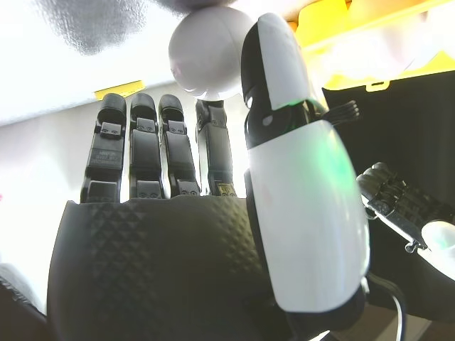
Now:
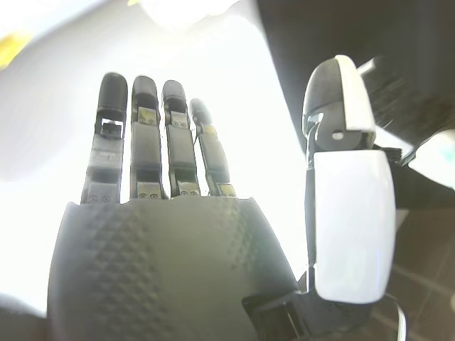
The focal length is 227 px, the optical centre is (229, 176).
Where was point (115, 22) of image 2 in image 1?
[184, 91]
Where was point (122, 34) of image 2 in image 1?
[186, 100]
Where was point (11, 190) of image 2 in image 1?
[63, 192]
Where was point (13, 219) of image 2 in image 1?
[53, 216]
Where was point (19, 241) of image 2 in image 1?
[48, 237]
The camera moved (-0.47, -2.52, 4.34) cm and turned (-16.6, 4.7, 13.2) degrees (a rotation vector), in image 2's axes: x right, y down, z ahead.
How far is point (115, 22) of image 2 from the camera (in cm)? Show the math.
Match in image 1: (184, 91)
Lens distortion: too large to triangulate
Depth ≈ 27.9 cm
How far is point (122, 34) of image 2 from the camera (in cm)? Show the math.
Match in image 1: (186, 100)
Lens distortion: too large to triangulate
Depth ≈ 28.6 cm
